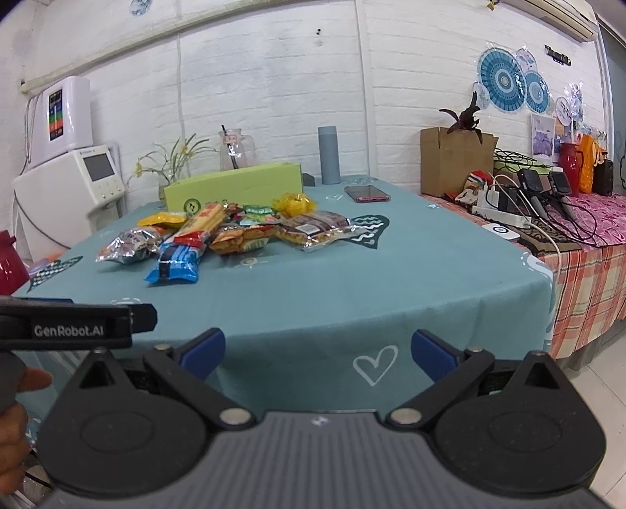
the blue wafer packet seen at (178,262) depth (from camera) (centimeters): 32
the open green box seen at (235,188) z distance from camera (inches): 21
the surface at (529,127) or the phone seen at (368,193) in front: phone seen at (368,193)
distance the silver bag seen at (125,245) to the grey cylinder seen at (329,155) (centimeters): 66
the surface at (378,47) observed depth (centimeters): 86
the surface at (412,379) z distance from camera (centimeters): 25
